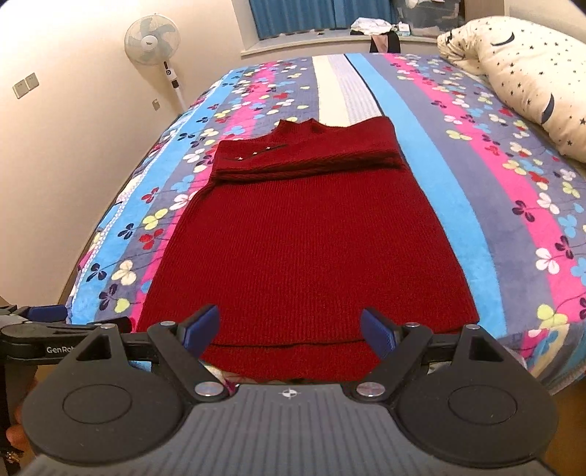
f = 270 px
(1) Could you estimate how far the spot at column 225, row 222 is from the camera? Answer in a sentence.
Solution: The distance between the lens and the spot at column 225, row 222 is 527 mm.
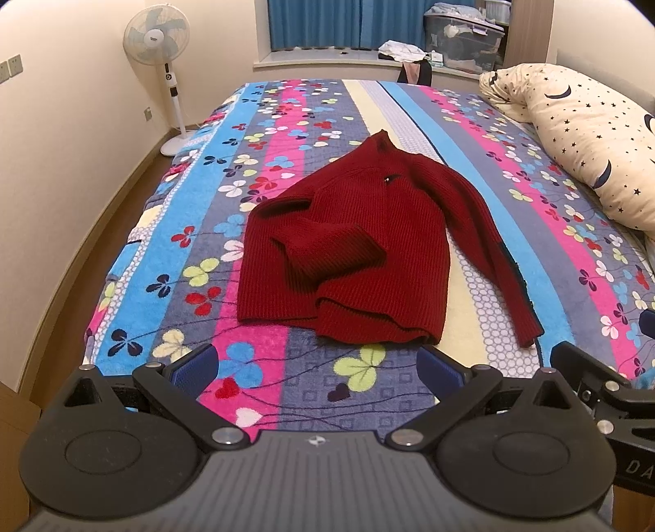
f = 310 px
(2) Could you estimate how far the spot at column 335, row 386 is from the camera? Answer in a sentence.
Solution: The distance between the lens and the spot at column 335, row 386 is 392 mm.
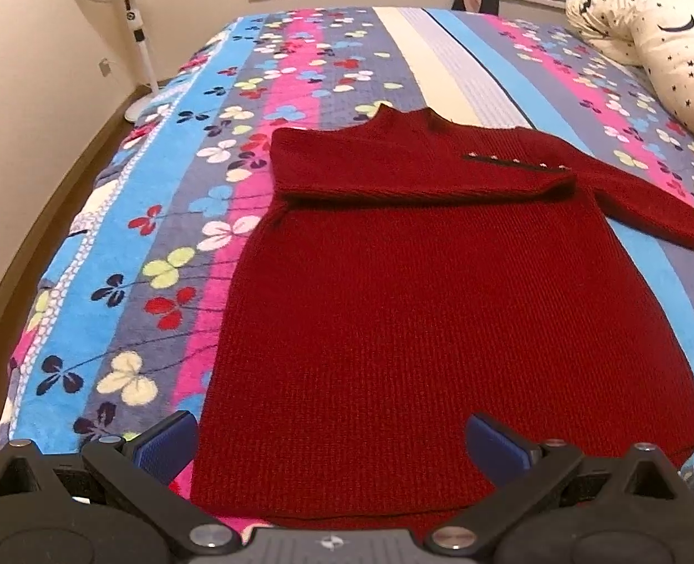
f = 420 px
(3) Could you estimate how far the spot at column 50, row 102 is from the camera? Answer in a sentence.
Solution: The distance between the lens and the spot at column 50, row 102 is 1300 mm.
